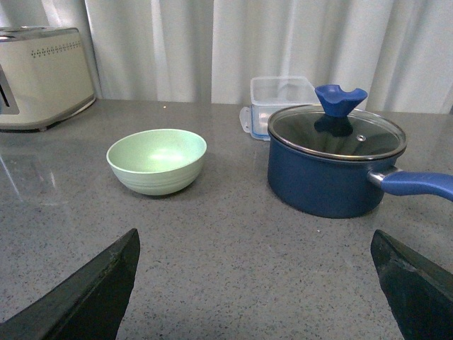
Prompt: Measure the sideways offset of the blue knob at (340, 99) from the jaws.
A: 4.8 in left
B: 4.8 in right
Response: B

Prompt: Distance the end effector must still advance to come level with the blue knob at (340, 99)?
A: 6.2 in
B: 9.9 in
C: 3.9 in
D: 2.4 in
Response: B

